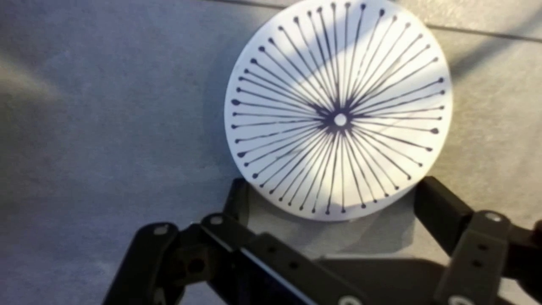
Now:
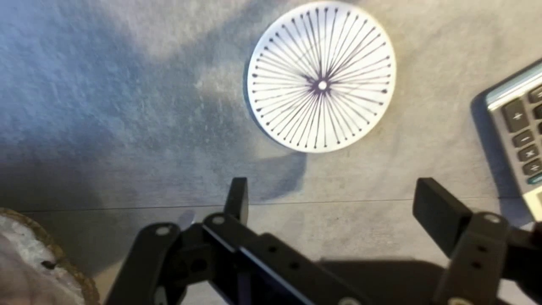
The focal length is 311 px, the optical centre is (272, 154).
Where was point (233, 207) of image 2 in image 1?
on the gripper
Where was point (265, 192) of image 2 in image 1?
out of view
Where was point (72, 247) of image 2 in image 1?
out of view
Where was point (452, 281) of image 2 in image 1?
on the gripper
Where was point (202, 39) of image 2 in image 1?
out of view
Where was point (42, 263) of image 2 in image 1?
out of view
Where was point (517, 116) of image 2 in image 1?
out of view
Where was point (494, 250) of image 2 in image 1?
on the gripper
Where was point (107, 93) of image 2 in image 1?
out of view
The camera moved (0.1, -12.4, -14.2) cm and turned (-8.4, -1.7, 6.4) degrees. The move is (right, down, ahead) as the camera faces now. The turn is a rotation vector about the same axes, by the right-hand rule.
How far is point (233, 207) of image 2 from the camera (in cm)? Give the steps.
In image 1: it moves with the camera, so can't triangulate
Depth: about 12.7 cm
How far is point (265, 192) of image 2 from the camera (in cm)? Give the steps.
In image 1: out of view, so can't triangulate
Depth: about 26.2 cm
